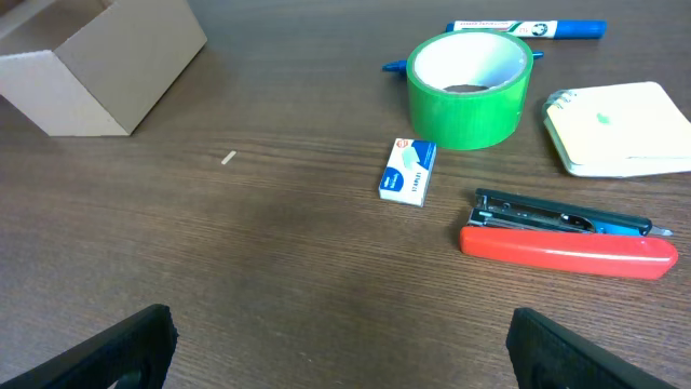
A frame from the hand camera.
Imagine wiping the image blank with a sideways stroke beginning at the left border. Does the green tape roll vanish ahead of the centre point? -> no
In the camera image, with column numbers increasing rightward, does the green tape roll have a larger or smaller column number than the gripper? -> larger
